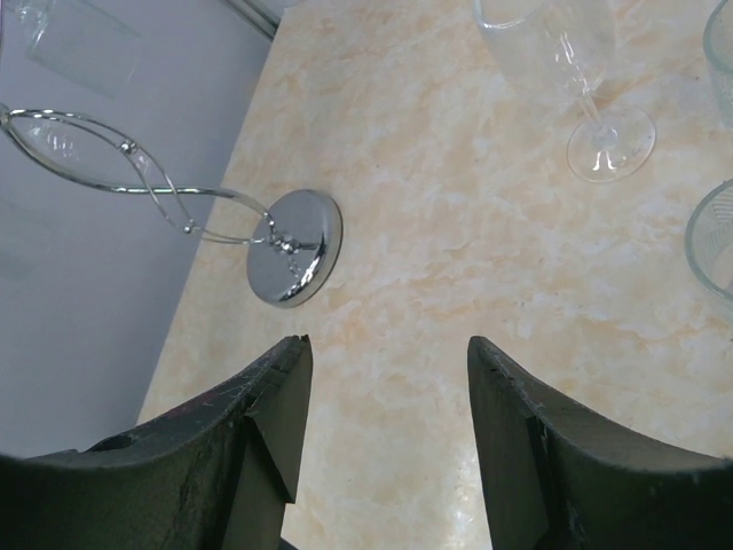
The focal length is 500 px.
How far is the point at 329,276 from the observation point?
1.825 ft

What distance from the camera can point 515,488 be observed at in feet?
0.287

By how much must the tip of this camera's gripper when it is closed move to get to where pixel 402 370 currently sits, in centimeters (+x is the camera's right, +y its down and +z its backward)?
(2.8, 6.6, -30.3)

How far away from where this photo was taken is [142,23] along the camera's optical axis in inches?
29.14

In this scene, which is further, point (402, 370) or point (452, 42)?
point (452, 42)

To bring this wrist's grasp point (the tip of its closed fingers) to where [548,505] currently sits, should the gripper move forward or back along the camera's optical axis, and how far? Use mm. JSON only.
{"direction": "back", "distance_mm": 79}

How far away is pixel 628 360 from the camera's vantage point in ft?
1.085

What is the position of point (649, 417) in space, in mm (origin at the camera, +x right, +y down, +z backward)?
(186, 94, -311)

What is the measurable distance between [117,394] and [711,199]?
79.5 centimetres

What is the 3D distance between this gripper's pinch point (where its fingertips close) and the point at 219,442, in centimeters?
7.8

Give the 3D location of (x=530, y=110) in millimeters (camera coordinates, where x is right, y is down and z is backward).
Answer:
(152, -152, -449)

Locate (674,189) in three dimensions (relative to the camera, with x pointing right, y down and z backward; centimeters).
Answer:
(22.4, -6.2, -34.5)

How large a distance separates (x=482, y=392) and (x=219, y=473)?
69 mm

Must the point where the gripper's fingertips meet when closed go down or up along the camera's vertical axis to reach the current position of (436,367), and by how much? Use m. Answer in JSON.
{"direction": "down", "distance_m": 0.059}

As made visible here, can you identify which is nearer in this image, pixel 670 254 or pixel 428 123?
pixel 670 254

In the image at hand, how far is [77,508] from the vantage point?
0.156 ft

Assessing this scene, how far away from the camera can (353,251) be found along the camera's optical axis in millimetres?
544

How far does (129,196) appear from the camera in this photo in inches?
29.60

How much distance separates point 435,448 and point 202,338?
39.7cm

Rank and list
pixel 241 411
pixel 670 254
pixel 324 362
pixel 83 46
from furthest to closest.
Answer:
pixel 83 46 → pixel 324 362 → pixel 670 254 → pixel 241 411

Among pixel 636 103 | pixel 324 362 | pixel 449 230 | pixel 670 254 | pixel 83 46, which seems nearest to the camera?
pixel 670 254

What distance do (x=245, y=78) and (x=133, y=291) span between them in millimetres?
403

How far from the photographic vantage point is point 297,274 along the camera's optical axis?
0.567 metres

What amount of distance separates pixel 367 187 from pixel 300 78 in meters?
0.271

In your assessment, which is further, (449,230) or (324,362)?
(324,362)

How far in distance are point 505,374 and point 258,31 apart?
91.2cm

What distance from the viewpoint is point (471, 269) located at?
1.434 feet
